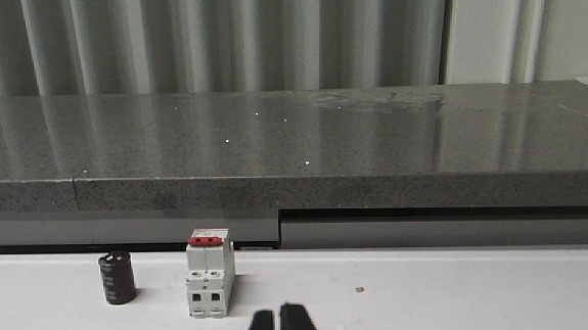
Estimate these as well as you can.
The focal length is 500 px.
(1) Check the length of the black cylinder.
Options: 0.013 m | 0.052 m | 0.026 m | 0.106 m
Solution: 0.052 m
